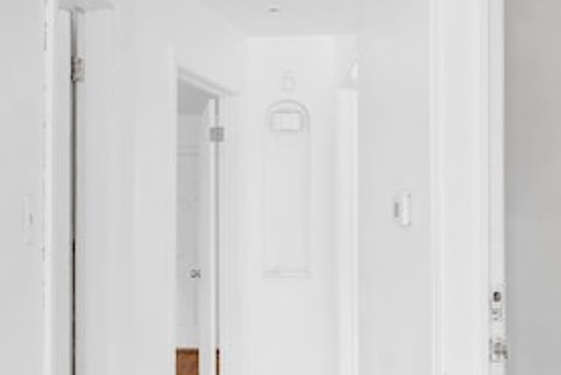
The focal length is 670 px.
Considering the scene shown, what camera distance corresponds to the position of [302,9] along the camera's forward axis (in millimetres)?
3641

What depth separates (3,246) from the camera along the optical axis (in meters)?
1.38

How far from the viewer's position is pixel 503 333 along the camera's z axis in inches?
60.4

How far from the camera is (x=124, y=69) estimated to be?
8.73 ft

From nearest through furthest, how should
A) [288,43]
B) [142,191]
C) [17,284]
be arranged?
1. [17,284]
2. [142,191]
3. [288,43]

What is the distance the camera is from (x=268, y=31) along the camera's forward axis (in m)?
3.99

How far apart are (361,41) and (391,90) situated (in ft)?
2.29

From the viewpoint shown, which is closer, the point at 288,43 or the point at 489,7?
the point at 489,7

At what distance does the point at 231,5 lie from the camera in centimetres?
359

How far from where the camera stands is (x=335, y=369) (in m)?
3.84

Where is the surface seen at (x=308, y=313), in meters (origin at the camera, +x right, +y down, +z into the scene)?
(0.17, 0.75, 3.91)

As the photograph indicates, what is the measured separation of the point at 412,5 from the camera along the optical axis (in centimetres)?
192

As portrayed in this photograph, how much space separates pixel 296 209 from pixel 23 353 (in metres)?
2.57

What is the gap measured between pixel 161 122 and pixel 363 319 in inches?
50.4

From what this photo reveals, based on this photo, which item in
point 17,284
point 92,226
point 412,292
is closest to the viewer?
point 17,284

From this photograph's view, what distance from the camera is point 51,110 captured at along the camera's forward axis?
1.73 meters

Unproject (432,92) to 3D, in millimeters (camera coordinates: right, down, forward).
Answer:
(368, -226, 1636)

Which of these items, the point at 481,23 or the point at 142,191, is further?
the point at 142,191

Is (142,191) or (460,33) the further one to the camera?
(142,191)

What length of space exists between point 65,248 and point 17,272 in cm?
92

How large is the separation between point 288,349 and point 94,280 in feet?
5.66

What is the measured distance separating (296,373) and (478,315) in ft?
8.15

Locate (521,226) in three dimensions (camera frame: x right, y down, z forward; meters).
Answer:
(1.02, 0.17, 2.81)
